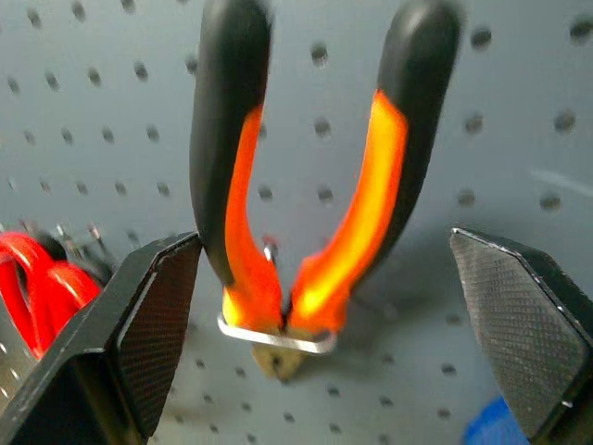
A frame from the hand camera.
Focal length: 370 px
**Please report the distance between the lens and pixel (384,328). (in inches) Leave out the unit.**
6.3

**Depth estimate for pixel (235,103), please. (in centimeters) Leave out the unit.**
6.2

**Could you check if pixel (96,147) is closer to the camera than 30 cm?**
Yes

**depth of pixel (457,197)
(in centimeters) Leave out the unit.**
13.5

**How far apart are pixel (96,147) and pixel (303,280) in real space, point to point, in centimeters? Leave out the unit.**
12.4

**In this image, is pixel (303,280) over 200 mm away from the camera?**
No

